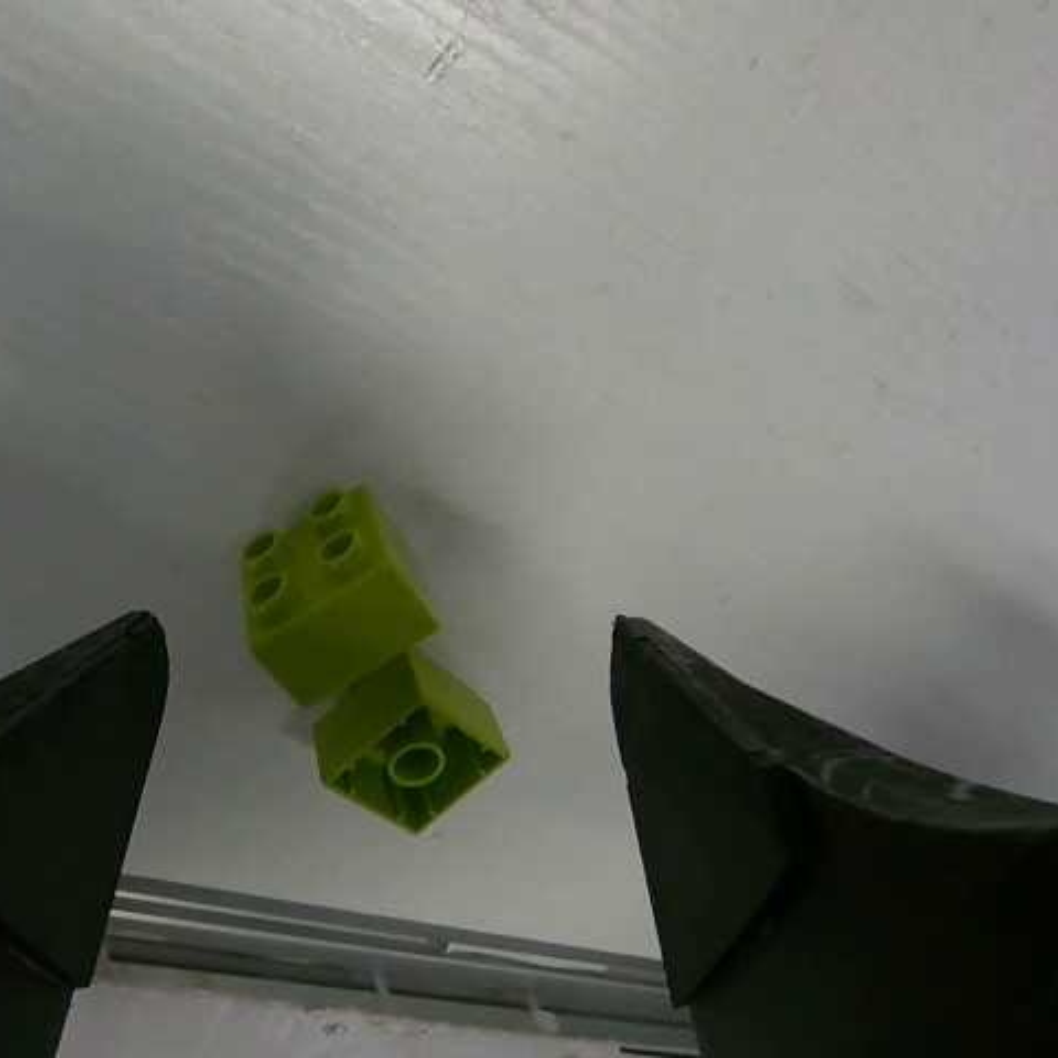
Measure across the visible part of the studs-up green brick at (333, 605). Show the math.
True size ≈ 3.5 cm
Edge pixels: (285, 529), (373, 669)
Size in pixels = √((373 − 285)² + (669 − 529)²) = 165 px
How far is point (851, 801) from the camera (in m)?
0.069
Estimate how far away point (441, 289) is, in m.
0.164
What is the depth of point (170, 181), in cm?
14.5
